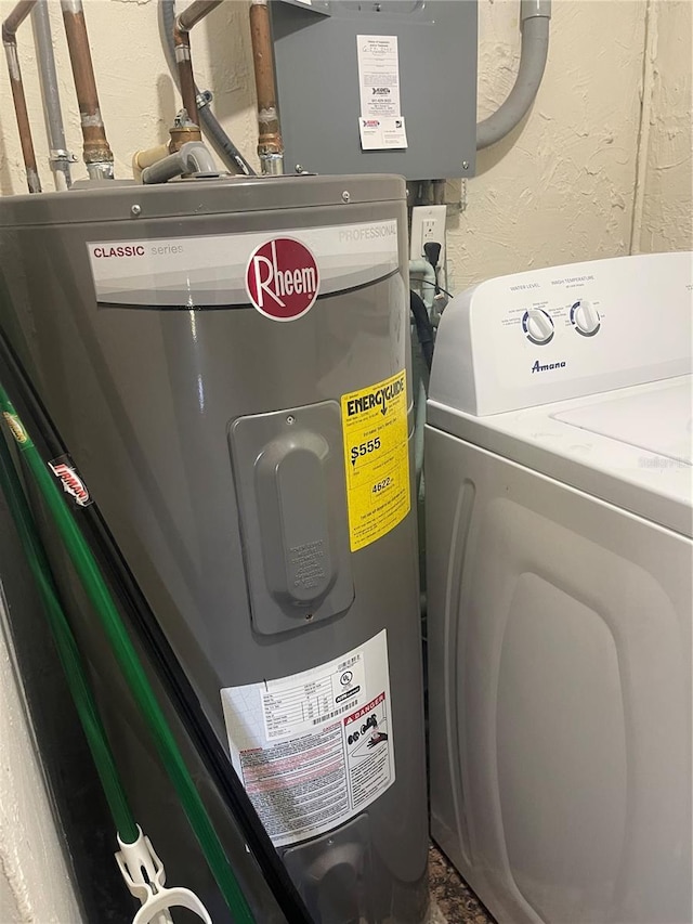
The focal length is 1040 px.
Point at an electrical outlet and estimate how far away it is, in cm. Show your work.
Position in the image: (428, 230)
Edge pixels: (423, 256), (430, 206)
Span in pixels = √((430 − 423)² + (256 − 206)²) = 50 px
Real span ≈ 8.6 cm
Depth = focal length × real span / span in pixels = 1040 × 8.6 / 50 = 178.9 cm
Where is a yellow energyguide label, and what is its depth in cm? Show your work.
Position in the image: (375, 458)
Edge pixels: (373, 541), (379, 382)
Span in pixels = √((379 − 373)² + (541 − 382)²) = 159 px
Real span ≈ 18.3 cm
Depth = focal length × real span / span in pixels = 1040 × 18.3 / 159 = 119.7 cm
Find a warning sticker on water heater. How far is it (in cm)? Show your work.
Position in the image: (314, 742)
Edge pixels: (262, 822), (386, 634)
Span in pixels = √((386 − 262)² + (822 − 634)²) = 225 px
Real span ≈ 27.1 cm
Depth = focal length × real span / span in pixels = 1040 × 27.1 / 225 = 125.3 cm
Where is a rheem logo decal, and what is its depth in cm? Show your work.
Position in the image: (283, 278)
Edge pixels: (279, 237), (285, 320)
Span in pixels = √((285 − 279)² + (320 − 237)²) = 83 px
Real span ≈ 8.5 cm
Depth = focal length × real span / span in pixels = 1040 × 8.5 / 83 = 106.5 cm
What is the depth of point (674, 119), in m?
1.911
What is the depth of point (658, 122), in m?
1.945
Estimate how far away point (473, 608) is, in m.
1.427
